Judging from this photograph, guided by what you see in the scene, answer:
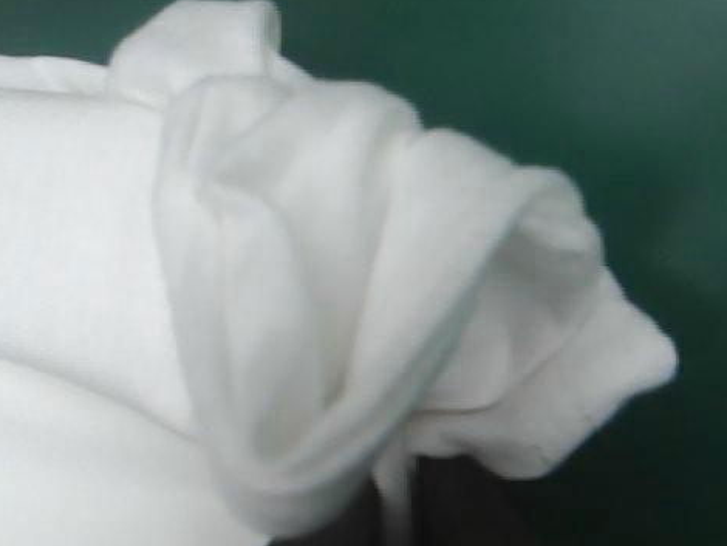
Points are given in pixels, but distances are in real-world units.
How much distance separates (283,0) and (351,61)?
0.017m

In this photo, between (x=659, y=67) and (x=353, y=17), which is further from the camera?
(x=353, y=17)

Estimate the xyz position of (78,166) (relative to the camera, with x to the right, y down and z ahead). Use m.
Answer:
(-0.041, -0.015, 0.112)

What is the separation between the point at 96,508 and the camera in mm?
119

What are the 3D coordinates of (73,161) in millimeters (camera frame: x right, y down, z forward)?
(-42, -16, 113)

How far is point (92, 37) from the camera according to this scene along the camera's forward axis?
6.08 inches

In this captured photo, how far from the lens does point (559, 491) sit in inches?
4.69

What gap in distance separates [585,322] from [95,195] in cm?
7.1

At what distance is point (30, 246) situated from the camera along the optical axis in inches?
4.38

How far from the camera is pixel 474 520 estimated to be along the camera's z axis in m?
0.087

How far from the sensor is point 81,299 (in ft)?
0.354

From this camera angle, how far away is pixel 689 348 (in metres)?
0.106

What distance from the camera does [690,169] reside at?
0.334 feet

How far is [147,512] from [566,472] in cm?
6.4

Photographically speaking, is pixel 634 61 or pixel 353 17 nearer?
pixel 634 61

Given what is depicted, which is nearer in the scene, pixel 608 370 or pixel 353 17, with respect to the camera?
pixel 608 370

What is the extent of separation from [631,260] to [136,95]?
2.97 inches

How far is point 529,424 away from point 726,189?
0.134 feet

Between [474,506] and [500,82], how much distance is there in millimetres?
61

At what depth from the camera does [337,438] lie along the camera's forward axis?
9.5 centimetres

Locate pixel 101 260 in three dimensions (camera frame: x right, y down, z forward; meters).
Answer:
(-0.036, -0.002, 0.108)
